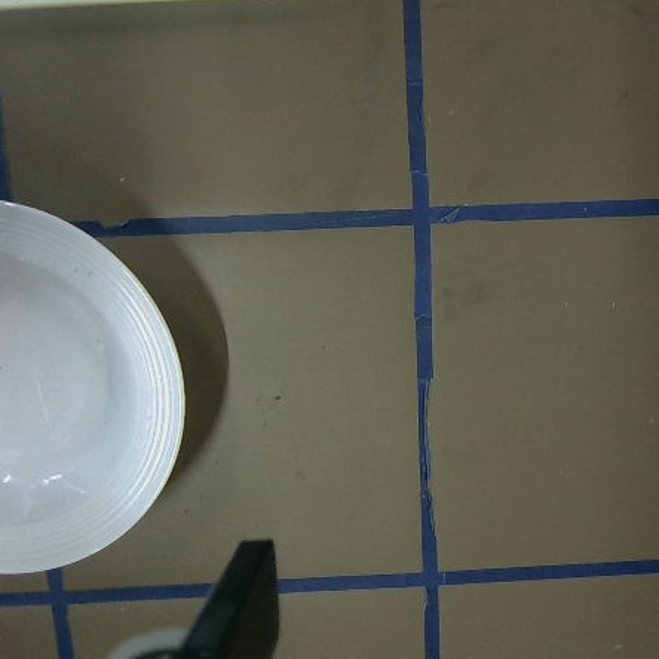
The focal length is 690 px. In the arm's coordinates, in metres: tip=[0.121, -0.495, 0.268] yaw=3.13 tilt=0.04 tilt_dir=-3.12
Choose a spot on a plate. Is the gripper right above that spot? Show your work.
Plate: at (69, 380)
Spot straight below the gripper: (435, 347)
Error right in the image ≈ -0.224 m
Error up in the image ≈ -0.013 m
Image right, in the arm's axes = (cos(yaw), sin(yaw)) = (cos(3.13), sin(3.13)) = (-1.000, 0.012)
Image up, in the arm's axes = (-sin(yaw), cos(yaw)) = (-0.012, -1.000)
Move = error right * image right + error up * image up = -0.224 * (-1.000, 0.012) + (-0.013) * (-0.012, -1.000) = (0.224, 0.010) m
Target = tip + move = (0.121, -0.495) + (0.224, 0.010) = (0.345, -0.485) m
Distance to move = sqrt(0.224^2 + 0.010^2) = 0.224 m
Lined up (within 0.02 m)? 0.224 >= 0.02, so no
